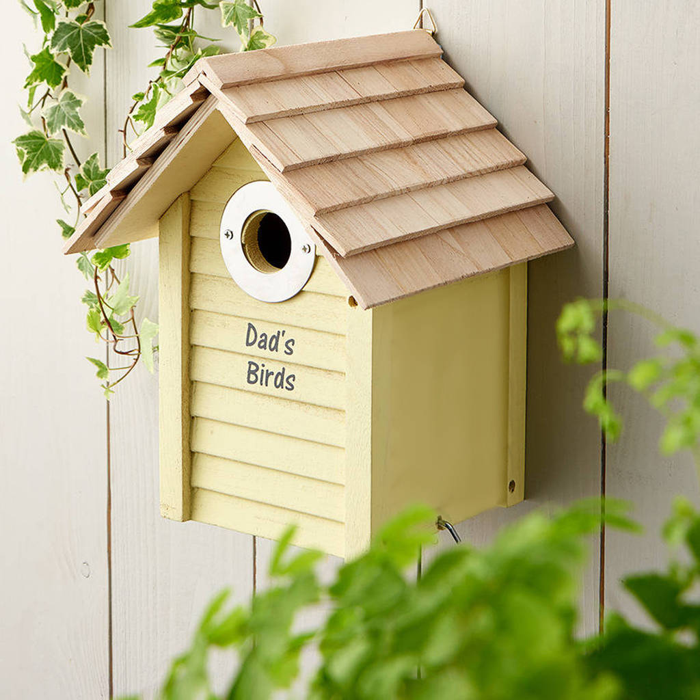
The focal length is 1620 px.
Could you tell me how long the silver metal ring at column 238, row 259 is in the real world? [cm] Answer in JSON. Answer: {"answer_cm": 5.9}
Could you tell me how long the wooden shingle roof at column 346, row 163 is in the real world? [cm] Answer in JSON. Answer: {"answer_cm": 19.7}
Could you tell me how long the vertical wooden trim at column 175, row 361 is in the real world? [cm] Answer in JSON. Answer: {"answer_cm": 16.7}
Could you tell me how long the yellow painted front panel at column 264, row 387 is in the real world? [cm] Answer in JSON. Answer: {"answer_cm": 19.8}
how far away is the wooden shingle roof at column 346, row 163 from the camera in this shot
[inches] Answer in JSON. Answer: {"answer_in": 29.8}
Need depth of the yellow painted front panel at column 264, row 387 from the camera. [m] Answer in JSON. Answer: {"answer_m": 0.806}
